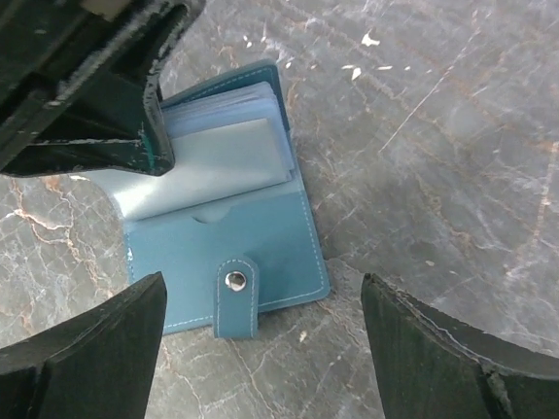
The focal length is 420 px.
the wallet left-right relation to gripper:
left
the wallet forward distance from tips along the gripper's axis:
6.5cm
